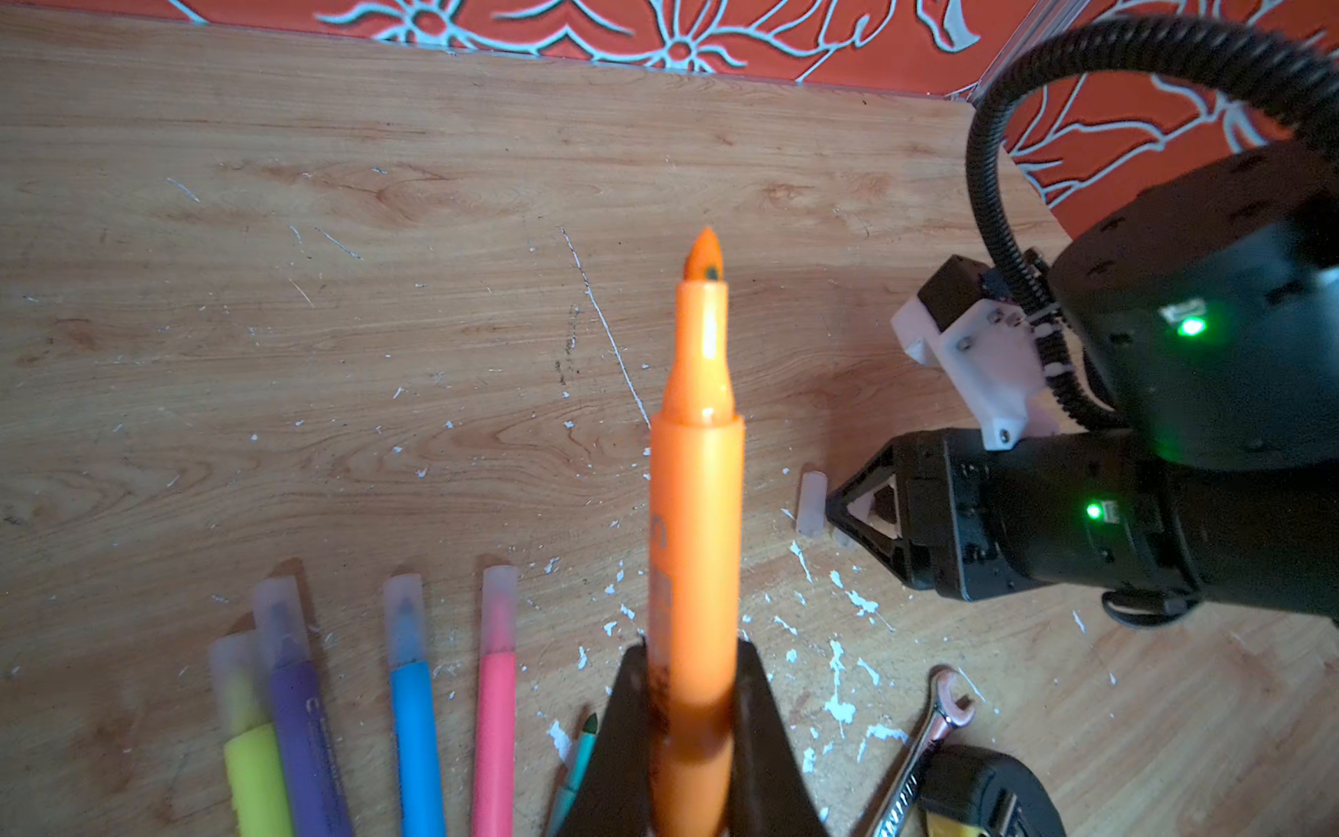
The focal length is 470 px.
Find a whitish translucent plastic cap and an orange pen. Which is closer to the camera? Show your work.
Whitish translucent plastic cap: pixel (406, 626), depth ≈ 20.6 cm
Orange pen: pixel (694, 425), depth ≈ 6.9 cm
Comparison: 6.9 < 20.6
Closer: orange pen
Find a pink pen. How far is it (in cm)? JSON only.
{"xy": [495, 736], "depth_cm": 19.6}
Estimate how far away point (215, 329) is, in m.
0.249
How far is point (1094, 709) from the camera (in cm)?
28.8
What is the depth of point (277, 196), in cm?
29.2
